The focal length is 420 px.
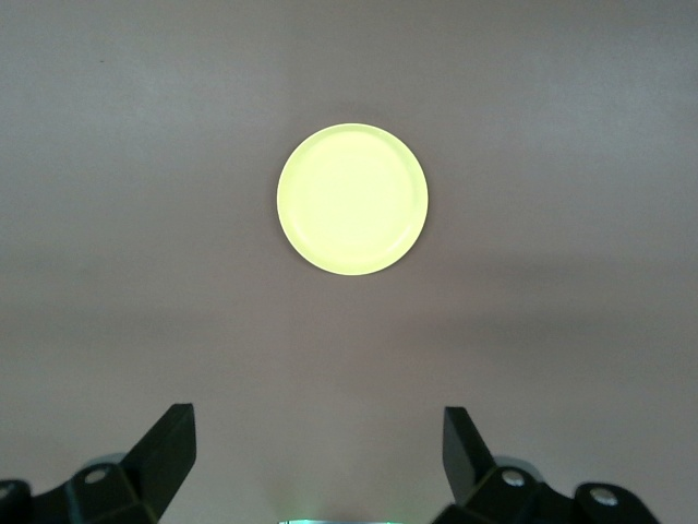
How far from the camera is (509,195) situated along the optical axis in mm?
532

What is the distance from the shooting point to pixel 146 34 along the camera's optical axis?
0.50m

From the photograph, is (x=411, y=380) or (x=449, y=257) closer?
(x=449, y=257)

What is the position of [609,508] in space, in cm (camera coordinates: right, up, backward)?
(5.6, -5.4, -9.2)

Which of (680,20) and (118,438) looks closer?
(680,20)

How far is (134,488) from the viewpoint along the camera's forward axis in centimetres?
11.0

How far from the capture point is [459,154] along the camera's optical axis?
0.52m

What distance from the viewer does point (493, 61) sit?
19.67 inches

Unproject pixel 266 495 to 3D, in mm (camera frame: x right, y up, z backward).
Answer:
(-128, -348, -631)

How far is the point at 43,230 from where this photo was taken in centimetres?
54.8

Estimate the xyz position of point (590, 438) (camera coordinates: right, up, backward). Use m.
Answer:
(0.343, -0.251, -0.601)

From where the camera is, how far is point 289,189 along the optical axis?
0.52m

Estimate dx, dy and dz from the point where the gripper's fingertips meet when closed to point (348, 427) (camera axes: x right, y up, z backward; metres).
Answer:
(0.006, -0.175, -0.441)

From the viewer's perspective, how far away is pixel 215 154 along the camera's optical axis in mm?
526

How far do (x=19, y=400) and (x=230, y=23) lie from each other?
0.59 m

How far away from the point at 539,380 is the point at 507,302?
0.12m

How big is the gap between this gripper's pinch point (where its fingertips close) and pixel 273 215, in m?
0.41

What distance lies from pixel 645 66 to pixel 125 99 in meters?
0.63

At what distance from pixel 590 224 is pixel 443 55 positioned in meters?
0.28

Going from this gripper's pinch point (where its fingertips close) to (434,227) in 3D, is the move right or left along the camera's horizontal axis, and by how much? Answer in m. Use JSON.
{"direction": "right", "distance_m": 0.117}

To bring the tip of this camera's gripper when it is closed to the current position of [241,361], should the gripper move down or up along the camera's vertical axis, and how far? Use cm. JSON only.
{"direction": "down", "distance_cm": 7.6}

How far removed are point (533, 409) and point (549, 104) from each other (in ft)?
1.34

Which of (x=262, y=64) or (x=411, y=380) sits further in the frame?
(x=411, y=380)

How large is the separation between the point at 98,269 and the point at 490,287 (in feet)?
1.71

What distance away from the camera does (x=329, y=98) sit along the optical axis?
0.51 meters
